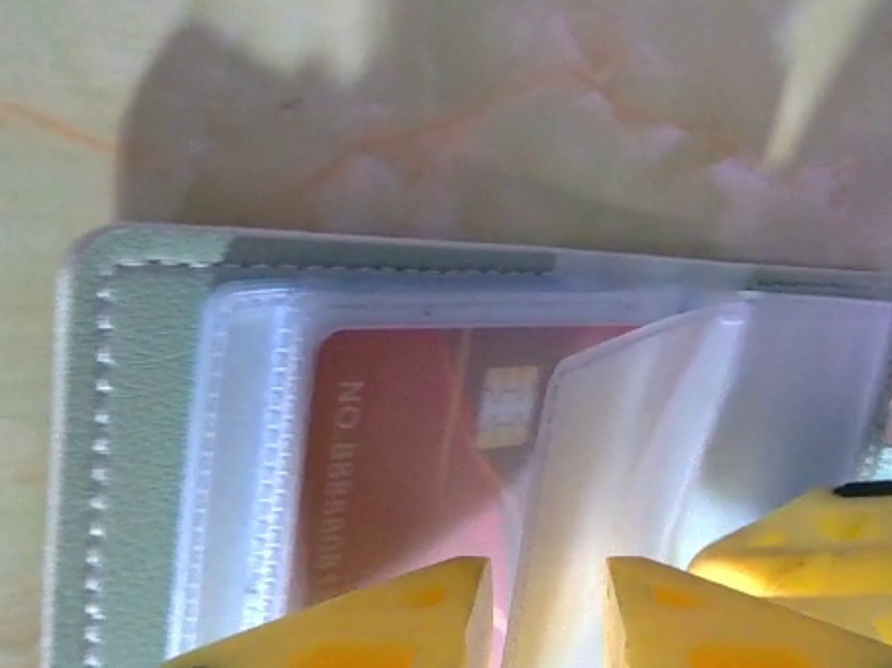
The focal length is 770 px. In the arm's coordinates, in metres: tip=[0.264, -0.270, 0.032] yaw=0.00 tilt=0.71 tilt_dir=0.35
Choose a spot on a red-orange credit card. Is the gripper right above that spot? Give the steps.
Red-orange credit card: pixel (391, 446)
Spot straight below the gripper: (497, 510)
Error right in the picture ≈ -0.015 m
Error up in the picture ≈ 0.015 m
Picture right, in the arm's axes = (cos(yaw), sin(yaw)) = (cos(0.00), sin(0.00)) = (1.000, 0.000)
Picture up, in the arm's axes = (-sin(yaw), cos(yaw)) = (0.000, 1.000)
Move = error right * picture right + error up * picture up = -0.015 * (1.000, 0.000) + 0.015 * (0.000, 1.000) = (-0.015, 0.015) m
Goal = tip + move = (0.264, -0.270) + (-0.015, 0.015) = (0.249, -0.255) m
Distance to move = sqrt((-0.015)^2 + 0.015^2) = 0.021 m
Lined up (within 0.02 m)? 0.021 >= 0.02, so no
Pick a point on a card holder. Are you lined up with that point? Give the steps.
Card holder: pixel (128, 427)
Spot straight below the gripper: (497, 510)
Error right in the picture ≈ -0.041 m
Error up in the picture ≈ 0.023 m
Picture right, in the arm's axes = (cos(yaw), sin(yaw)) = (cos(0.00), sin(0.00)) = (1.000, 0.000)
Picture up, in the arm's axes = (-sin(yaw), cos(yaw)) = (0.000, 1.000)
Move = error right * picture right + error up * picture up = -0.041 * (1.000, 0.000) + 0.023 * (0.000, 1.000) = (-0.041, 0.023) m
Goal = tip + move = (0.264, -0.270) + (-0.041, 0.023) = (0.223, -0.247) m
Distance to move = sqrt((-0.041)^2 + 0.023^2) = 0.047 m
Lined up (within 0.02 m)? 0.047 >= 0.02, so no
